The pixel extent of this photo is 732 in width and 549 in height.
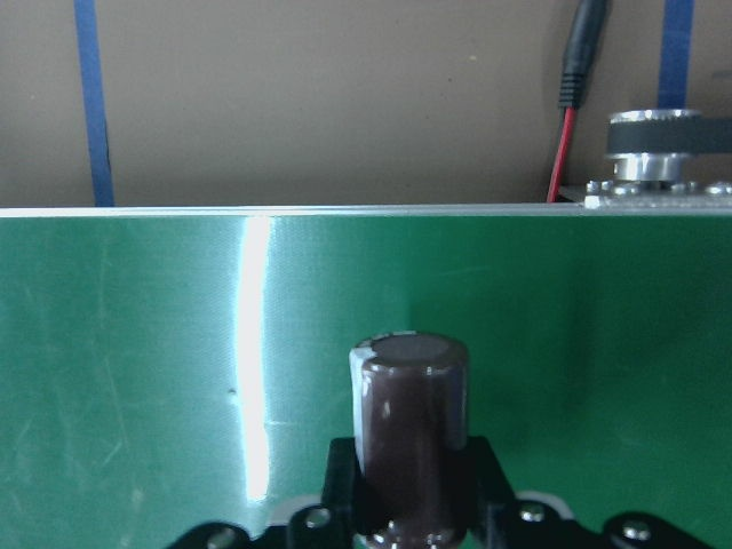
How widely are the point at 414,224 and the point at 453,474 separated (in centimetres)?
7.0

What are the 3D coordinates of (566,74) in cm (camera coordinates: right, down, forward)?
(7.2, -7.3, 19.6)

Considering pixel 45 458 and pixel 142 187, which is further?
pixel 142 187

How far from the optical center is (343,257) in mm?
164

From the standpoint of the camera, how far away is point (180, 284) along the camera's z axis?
177 millimetres

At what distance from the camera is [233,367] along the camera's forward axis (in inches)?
7.07

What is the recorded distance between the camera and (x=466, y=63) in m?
0.21

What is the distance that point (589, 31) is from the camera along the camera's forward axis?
19.2 centimetres

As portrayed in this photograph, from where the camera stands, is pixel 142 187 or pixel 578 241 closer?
pixel 578 241

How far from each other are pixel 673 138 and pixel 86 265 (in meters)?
0.20

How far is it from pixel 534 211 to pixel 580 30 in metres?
0.09

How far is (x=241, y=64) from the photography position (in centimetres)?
22.5

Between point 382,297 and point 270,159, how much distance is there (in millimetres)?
99

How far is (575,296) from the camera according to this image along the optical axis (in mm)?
154

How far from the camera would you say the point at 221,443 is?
18.6 cm

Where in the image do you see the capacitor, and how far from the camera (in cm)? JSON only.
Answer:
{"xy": [408, 429], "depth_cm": 13.1}

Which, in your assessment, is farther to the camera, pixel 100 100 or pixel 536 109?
pixel 100 100

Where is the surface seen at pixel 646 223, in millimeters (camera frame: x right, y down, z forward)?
(76, -13, 146)
